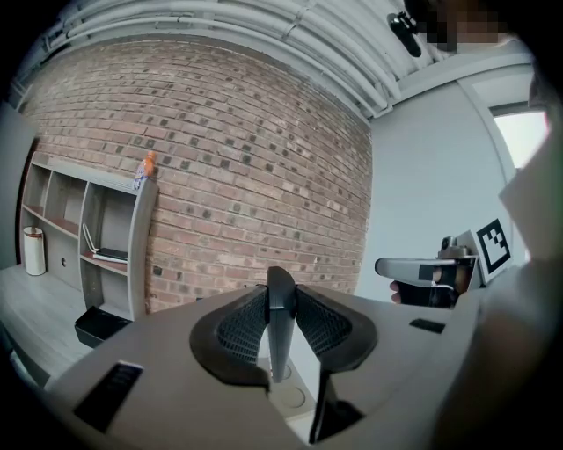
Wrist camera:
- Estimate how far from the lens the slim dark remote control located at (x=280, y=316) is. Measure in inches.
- 3.7 inches
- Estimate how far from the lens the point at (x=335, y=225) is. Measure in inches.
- 32.7 inches
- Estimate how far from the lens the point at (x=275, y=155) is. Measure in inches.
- 25.2 inches
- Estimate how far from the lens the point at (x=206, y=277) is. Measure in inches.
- 20.2 inches
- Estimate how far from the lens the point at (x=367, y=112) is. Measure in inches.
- 39.8 inches
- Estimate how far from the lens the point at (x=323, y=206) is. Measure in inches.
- 30.8 inches
